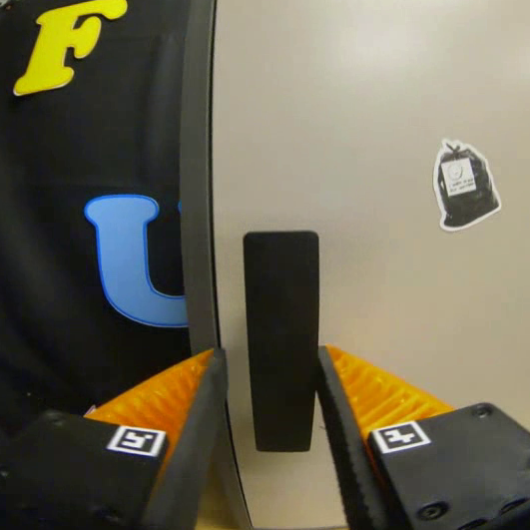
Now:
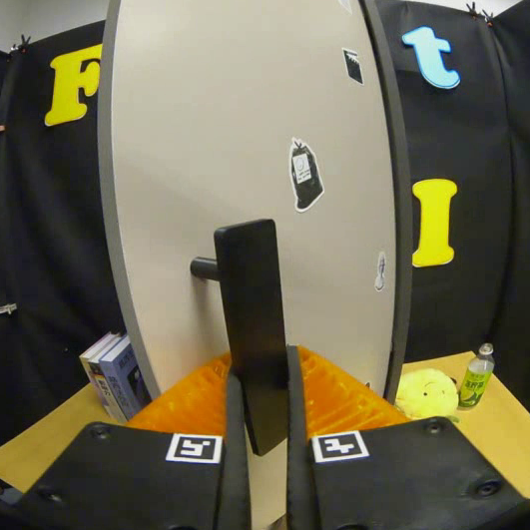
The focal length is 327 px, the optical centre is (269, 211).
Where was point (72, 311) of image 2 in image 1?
[29, 346]
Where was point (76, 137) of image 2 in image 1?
[59, 113]
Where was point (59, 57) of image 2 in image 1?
[50, 12]
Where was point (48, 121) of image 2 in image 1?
[18, 89]
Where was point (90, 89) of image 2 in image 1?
[83, 50]
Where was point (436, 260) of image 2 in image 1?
hidden
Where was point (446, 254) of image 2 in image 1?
hidden
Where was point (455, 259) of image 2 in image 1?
hidden
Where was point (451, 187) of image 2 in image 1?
hidden
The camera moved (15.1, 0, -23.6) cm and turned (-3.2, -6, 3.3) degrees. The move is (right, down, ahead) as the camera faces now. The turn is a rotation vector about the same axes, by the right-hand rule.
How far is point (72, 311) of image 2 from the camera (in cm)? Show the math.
Same point in image 1: (29, 346)
Lens distortion: too large to triangulate
Estimated depth ≈ 87.0 cm
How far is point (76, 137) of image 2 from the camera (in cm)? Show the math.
Same point in image 1: (59, 113)
Lens distortion: too large to triangulate
Estimated depth ≈ 84.3 cm
